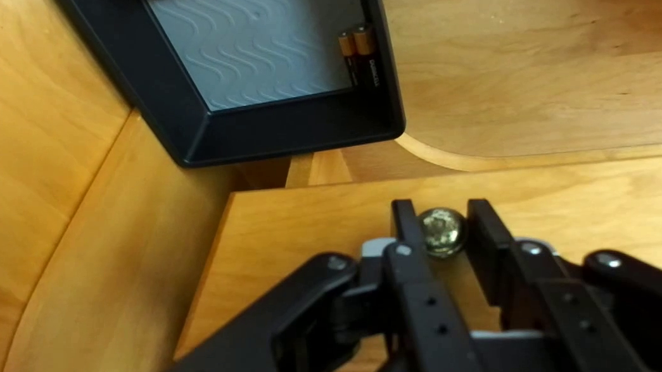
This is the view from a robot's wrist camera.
- What distance is there between the tray located at x=139, y=54 and pixel x=431, y=97?
A) 21.2 centimeters B) 34.8 centimeters
- A
- Could you estimate how far the tray located at x=139, y=54 is from the camera?
A) 117.1 centimeters B) 75.0 centimeters C) 48.0 centimeters D) 30.8 centimeters
- D
- how far between pixel x=412, y=185 and pixel x=306, y=231
A) 5.0 centimeters B) 2.3 centimeters C) 10.8 centimeters D) 1.1 centimeters
- A
